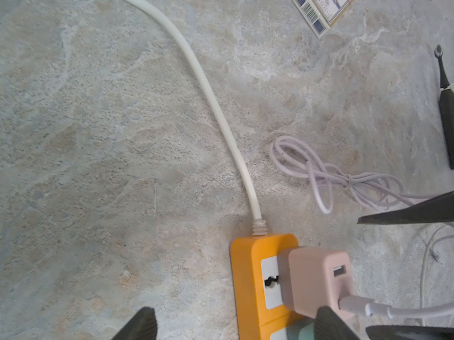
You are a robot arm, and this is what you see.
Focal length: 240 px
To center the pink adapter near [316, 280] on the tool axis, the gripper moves 53 mm right and 43 mm down.
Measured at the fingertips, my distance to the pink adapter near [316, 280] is 87 mm.
